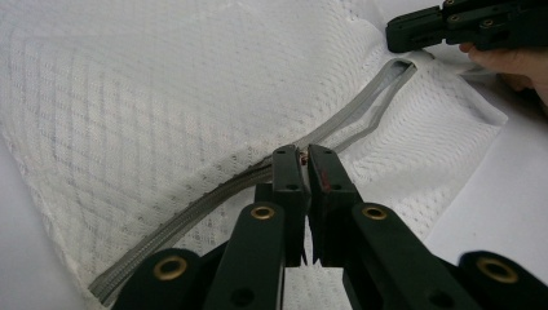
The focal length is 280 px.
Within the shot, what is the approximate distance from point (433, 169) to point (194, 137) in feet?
0.50

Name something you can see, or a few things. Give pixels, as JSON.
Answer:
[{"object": "zip slider", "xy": [303, 155]}]

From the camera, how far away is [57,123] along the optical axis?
0.443 feet

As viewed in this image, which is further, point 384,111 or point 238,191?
point 384,111

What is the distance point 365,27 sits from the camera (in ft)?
0.78

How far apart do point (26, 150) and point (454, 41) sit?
27.6 cm

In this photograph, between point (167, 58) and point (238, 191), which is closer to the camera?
point (238, 191)

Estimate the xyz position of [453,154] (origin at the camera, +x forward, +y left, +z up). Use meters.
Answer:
(0.195, -0.125, 0.001)

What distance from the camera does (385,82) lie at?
0.22 meters

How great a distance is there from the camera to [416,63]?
9.19 inches

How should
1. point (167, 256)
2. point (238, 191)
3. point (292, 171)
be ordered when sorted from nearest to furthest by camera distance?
point (167, 256)
point (292, 171)
point (238, 191)

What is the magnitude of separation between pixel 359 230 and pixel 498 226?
169 mm

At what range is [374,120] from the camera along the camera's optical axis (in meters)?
0.20

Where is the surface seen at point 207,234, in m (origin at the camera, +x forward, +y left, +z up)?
(0.121, 0.029, -0.034)

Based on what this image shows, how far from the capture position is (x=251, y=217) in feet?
0.23

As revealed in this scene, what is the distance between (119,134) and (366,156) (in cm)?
14.2

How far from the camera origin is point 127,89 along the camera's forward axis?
0.494 ft

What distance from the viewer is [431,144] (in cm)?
19.7
